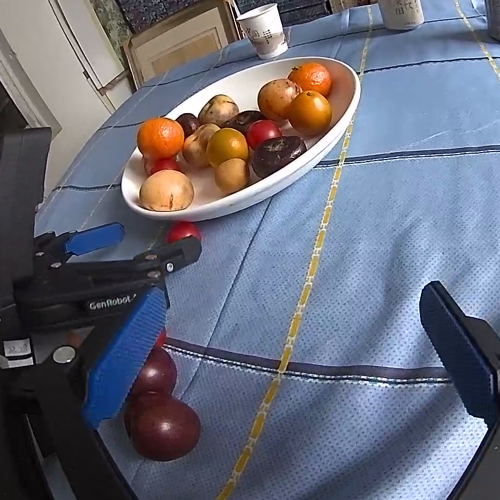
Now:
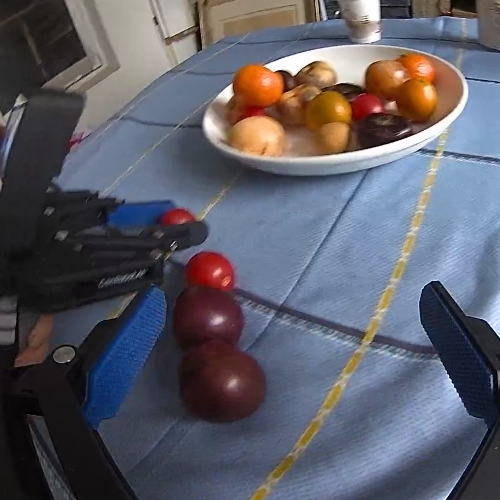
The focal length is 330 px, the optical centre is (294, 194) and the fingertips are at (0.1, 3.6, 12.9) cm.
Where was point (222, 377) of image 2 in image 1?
[164, 422]
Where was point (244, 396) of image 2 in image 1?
[184, 436]
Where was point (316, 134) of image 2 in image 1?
[216, 174]
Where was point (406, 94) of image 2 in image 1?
[298, 111]
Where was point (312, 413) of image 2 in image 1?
[243, 443]
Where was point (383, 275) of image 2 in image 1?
[290, 303]
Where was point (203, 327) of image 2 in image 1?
[142, 380]
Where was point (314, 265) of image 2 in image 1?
[229, 304]
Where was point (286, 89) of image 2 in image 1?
[188, 134]
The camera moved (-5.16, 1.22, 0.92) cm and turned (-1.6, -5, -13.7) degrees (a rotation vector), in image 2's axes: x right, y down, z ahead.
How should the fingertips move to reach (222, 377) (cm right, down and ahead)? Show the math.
In image 1: (164, 422)
Lens distortion: too large to triangulate
Depth: about 11.6 cm
Right of the camera: about -2.9 cm
Down from the camera: about 7.4 cm
From the fingertips = (right, down, depth) - fingertips = (-2.9, 7.4, 11.6) - (0.1, 3.6, 12.9) = (-3.0, 3.8, -1.3) cm
Would closing now pinch that exact spot? no
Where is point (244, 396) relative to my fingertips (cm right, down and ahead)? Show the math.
In image 1: (184, 436)
Lens distortion: too large to triangulate
Depth: about 11.6 cm
Right of the camera: about -2.0 cm
Down from the camera: about 8.3 cm
From the fingertips = (right, down, depth) - fingertips = (-2.0, 8.3, 11.6) - (0.1, 3.6, 12.9) = (-2.1, 4.7, -1.3) cm
Would closing now pinch that exact spot? no
